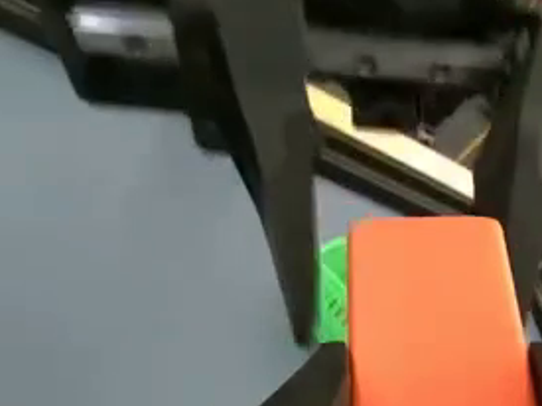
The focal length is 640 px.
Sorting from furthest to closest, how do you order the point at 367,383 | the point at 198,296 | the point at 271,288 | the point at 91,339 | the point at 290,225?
the point at 271,288 > the point at 198,296 > the point at 91,339 > the point at 290,225 > the point at 367,383

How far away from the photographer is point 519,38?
16.1cm

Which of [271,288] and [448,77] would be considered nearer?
[448,77]

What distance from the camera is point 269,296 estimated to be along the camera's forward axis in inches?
17.65

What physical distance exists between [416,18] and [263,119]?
5.5 centimetres

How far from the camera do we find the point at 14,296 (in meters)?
0.349

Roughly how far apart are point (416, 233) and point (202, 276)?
1.078ft

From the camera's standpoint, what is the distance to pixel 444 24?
0.548 feet

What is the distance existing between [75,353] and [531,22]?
275mm

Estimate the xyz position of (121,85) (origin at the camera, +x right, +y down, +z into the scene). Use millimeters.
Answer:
(-41, -32, 190)

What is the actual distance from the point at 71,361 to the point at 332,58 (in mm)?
232

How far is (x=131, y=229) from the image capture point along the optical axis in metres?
0.431

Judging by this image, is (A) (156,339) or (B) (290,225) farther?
(A) (156,339)

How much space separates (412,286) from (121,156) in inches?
15.90

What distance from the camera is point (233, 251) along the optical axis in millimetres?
466

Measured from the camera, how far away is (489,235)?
4.25 inches

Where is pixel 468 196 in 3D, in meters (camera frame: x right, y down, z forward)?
(0.238, -0.009, 0.743)

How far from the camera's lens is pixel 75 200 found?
1.397ft

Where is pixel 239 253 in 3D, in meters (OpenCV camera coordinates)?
(-0.021, 0.037, 0.468)

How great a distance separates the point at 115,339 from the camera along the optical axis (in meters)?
0.358

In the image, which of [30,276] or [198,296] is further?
[198,296]

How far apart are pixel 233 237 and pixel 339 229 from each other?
12.1 centimetres

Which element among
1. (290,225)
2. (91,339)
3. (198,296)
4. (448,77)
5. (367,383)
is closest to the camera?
(367,383)
